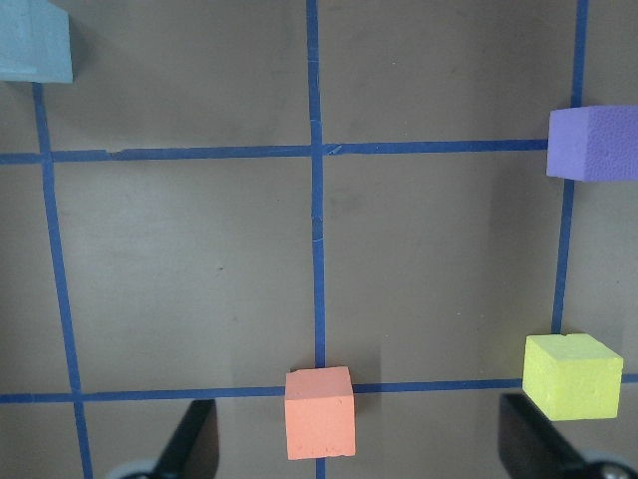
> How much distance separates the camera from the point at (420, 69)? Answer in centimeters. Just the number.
41.1
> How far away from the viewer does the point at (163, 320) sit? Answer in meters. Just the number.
0.451
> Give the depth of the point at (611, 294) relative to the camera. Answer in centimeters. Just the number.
45.7
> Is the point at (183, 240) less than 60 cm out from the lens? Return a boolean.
True
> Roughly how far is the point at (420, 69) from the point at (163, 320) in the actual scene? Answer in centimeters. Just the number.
33.5
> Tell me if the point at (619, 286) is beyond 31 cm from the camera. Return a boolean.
True
